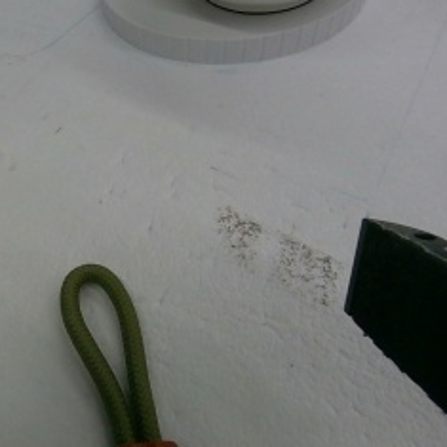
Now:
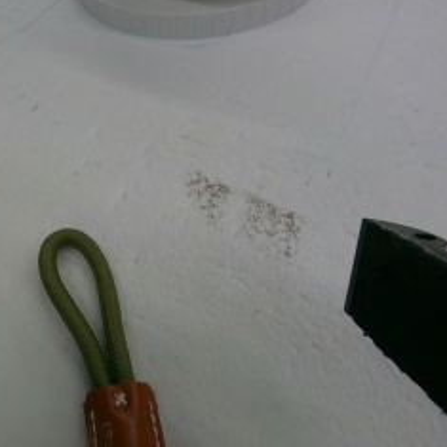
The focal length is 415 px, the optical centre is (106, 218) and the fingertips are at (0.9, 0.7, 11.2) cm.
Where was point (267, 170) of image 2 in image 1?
[301, 208]
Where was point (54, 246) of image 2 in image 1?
[76, 283]
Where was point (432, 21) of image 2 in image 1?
out of view
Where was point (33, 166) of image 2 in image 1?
[55, 193]
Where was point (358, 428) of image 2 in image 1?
out of view
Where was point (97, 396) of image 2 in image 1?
out of view
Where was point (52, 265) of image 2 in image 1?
[74, 304]
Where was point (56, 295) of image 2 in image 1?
[78, 338]
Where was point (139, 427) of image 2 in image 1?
out of view
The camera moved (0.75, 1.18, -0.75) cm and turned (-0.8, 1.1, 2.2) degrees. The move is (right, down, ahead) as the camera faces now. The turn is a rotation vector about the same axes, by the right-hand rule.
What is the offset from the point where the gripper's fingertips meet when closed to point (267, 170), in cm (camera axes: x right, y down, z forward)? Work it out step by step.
In image 1: (301, 208)
Lens distortion: small
Without the rotation = (301, 208) rotated by (0.8, -1.1, -2.2) degrees = (291, 195)
Shift in y = 195 - 170 = 25 px
Pixels from centre = 195 - 218 = -23 px
Depth = (focal length · move down - pixels from centre · move ahead) / shift = (415 · 1.18 - (-23) · (-0.75)) / 25 = (489.7 - 17.25) / 25 = 472.45 / 25 = 18.9 cm
Right of the camera = (x - centre x) · depth / focal length = (267 - 106) · 18.9 / 415 = 7.3 cm
Down from the camera = (y - centre y) · depth / focal length = (170 - 218) · 18.9 / 415 = -2.2 cm
From the fingertips = (right, down, depth) - fingertips = (7.3, -2.2, 18.9) - (0.9, 0.7, 11.2) = (6.4, -2.9, 7.7) cm
Is that point where the fingertips would close? no
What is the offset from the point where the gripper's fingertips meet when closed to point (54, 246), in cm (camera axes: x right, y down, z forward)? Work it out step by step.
In image 1: (76, 283)
Lens distortion: small
Without the rotation = (76, 283) rotated by (0.8, -1.1, -2.2) degrees = (70, 278)
Shift in y = 278 - 246 = 32 px
Pixels from centre = 278 - 218 = 60 px
Depth = (focal length · move down - pixels from centre · move ahead) / shift = (415 · 1.18 - 60 · (-0.75)) / 32 = (489.7 - (-45)) / 32 = 534.7 / 32 = 16.7 cm
Right of the camera = (x - centre x) · depth / focal length = (54 - 106) · 16.7 / 415 = -2.1 cm
Down from the camera = (y - centre y) · depth / focal length = (246 - 218) · 16.7 / 415 = 1.1 cm
From the fingertips = (right, down, depth) - fingertips = (-2.1, 1.1, 16.7) - (0.9, 0.7, 11.2) = (-3.0, 0.4, 5.5) cm
Is that point where the fingertips would close? no
